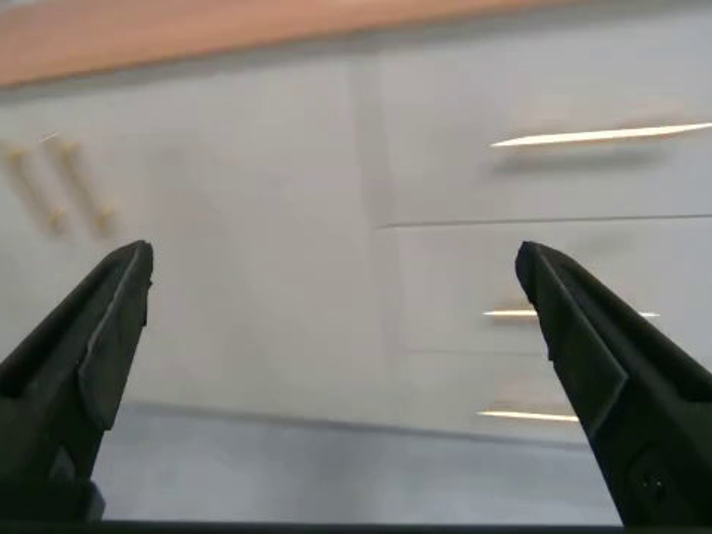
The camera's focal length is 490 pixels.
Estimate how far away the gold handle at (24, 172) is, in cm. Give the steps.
True size ≈ 12.8 cm
Endpoints: (2, 141), (61, 223)
Size in pixels = √((61 - 2)² + (223 - 141)²) = 101 px
Distance = focal length × true size / size in pixels = 490 × 12.8 / 101 = 62.1 cm
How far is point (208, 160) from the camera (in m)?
0.56
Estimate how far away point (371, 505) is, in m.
0.86
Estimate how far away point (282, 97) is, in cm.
49.3
